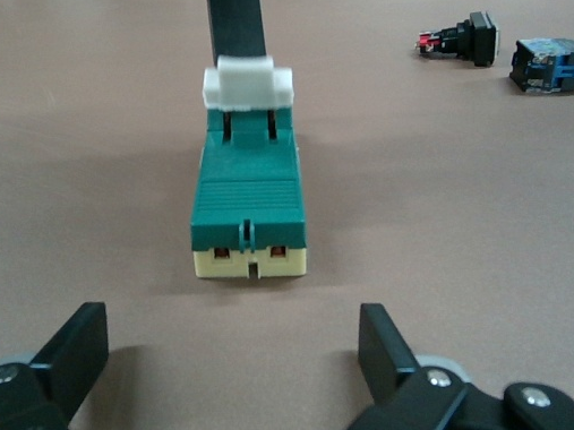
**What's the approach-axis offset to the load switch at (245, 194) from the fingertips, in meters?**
0.016 meters

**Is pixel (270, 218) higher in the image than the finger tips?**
yes

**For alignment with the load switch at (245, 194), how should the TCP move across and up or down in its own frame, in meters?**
right: 0.004 meters and up: 0.049 meters

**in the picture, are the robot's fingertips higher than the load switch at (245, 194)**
no

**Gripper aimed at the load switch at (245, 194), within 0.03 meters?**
no

